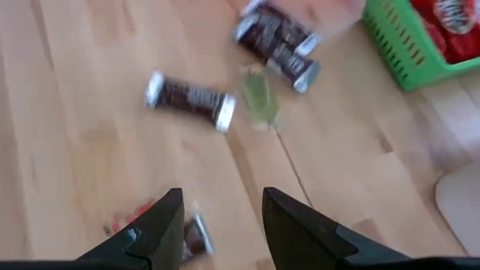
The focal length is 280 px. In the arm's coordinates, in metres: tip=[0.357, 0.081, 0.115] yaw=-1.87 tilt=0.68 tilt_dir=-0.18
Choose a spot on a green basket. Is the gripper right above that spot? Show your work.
Green basket: pixel (418, 65)
Spot straight below the gripper: (230, 225)
Error right in the picture ≈ 0.150 m
Error up in the picture ≈ 0.120 m
Picture right, in the arm's axes = (cos(yaw), sin(yaw)) = (cos(-1.87), sin(-1.87)) = (-0.295, -0.956)
Picture up, in the arm's axes = (-sin(yaw), cos(yaw)) = (0.956, -0.295)
Move = error right × picture right + error up × picture up = 0.150 × (-0.295, -0.956) + 0.120 × (0.956, -0.295) = (0.070, -0.179) m
Target = tip + move = (0.357, 0.081) + (0.070, -0.179) = (0.427, -0.098) m
Distance to move = √(0.070² + (-0.179)²) = 0.192 m
Lined up (within 0.02 m)? 0.192 ≥ 0.02, so no
